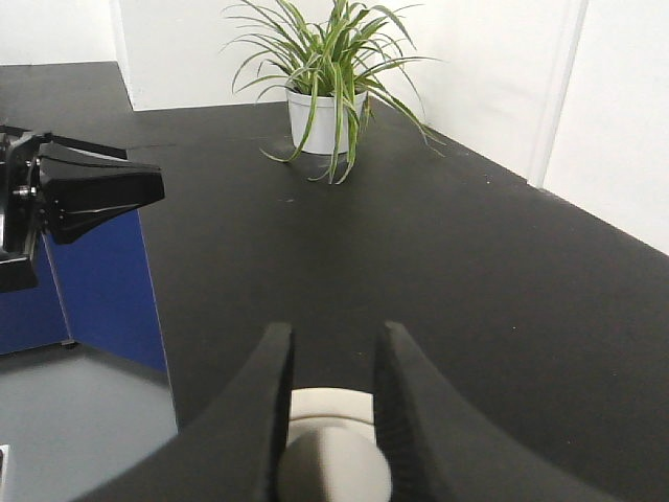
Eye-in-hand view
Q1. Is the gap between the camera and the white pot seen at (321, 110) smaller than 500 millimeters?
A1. Nope

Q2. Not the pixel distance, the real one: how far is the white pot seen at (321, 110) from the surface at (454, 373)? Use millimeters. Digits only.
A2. 654

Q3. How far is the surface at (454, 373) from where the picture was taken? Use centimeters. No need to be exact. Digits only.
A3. 56

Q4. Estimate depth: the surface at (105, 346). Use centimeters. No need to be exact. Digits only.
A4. 154

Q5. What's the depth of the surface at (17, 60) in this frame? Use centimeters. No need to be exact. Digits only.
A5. 181

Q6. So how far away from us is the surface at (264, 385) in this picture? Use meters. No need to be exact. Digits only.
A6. 0.09

